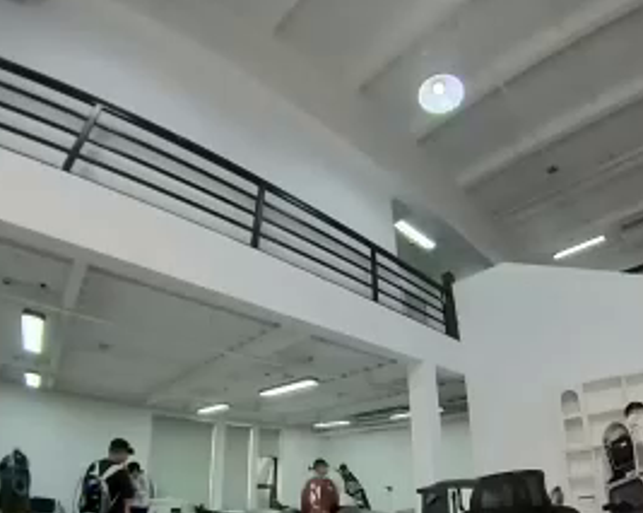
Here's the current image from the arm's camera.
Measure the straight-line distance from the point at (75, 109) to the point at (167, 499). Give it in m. 6.91 metres
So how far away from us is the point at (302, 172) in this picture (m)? 4.29 metres
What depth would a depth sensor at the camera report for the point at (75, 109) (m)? 2.57 metres
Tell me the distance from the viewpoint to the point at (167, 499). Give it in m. 5.86 metres
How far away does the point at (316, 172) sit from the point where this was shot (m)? 4.49 metres
